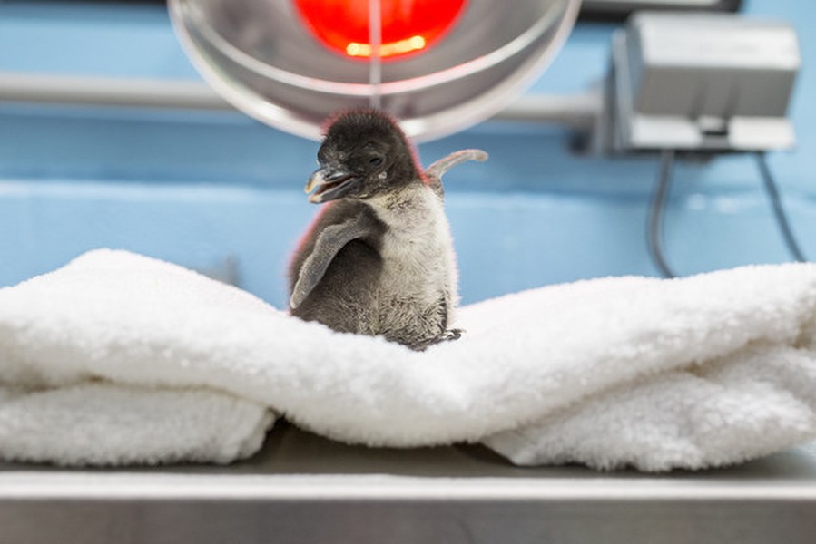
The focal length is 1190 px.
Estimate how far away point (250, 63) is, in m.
0.788
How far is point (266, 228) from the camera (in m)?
1.135
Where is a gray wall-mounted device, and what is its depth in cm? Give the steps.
Pixel: (702, 82)
Edges: (609, 86), (794, 79)
Apparent size = √((794 − 609)² + (86 − 79)²) = 185 px
True size ≈ 16.8 cm
Depth = focal length × true size / apparent size = 1190 × 16.8 / 185 = 108.1 cm
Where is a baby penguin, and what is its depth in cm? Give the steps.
Pixel: (377, 237)
Edges: (368, 110), (388, 338)
Apparent size = √((388 − 368)² + (338 − 110)²) = 229 px
True size ≈ 12.4 cm
Depth = focal length × true size / apparent size = 1190 × 12.4 / 229 = 64.4 cm
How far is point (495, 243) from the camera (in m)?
1.147
